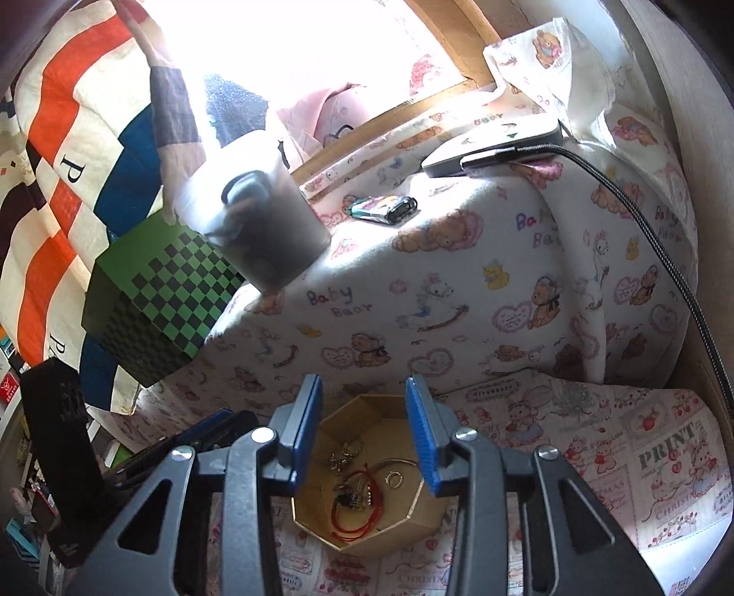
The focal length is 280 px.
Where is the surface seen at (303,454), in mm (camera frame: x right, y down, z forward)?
(-18, 43, 74)

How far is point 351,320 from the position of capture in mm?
185

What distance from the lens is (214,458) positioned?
2.67 inches

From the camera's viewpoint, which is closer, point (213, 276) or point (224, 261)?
point (213, 276)

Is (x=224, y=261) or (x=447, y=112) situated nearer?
(x=447, y=112)

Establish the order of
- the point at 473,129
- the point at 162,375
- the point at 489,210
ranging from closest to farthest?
1. the point at 489,210
2. the point at 473,129
3. the point at 162,375

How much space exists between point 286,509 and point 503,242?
278mm

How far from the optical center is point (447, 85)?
20.5cm

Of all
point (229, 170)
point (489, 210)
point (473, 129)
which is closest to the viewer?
point (489, 210)

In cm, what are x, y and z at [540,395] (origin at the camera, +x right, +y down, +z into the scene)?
(12.7, 6.2, 16.8)

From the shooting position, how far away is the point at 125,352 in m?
0.234

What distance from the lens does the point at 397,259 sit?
15.1cm

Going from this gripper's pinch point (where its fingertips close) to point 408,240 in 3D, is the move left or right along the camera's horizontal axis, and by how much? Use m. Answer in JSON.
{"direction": "right", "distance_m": 0.022}

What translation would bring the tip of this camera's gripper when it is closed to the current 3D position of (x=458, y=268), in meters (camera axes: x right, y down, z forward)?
(0.050, -0.059, 0.018)

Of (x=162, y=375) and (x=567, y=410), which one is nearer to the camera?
(x=567, y=410)

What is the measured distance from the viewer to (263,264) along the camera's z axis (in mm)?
192

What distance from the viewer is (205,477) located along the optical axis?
60mm

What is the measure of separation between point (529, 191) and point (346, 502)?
0.776 ft

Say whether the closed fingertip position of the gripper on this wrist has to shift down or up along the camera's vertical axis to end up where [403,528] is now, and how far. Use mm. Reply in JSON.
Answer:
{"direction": "down", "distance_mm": 85}

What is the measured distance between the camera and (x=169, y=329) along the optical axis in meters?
0.206

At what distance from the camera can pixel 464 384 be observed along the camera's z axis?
8.61 inches

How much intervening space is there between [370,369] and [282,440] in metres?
0.149

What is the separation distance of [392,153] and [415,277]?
132 millimetres

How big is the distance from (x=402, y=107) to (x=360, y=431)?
31.6 centimetres

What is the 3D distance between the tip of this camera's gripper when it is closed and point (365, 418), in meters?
0.120

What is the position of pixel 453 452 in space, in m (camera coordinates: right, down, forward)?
(0.027, 0.043, 0.075)

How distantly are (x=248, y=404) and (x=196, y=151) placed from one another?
26.3 centimetres
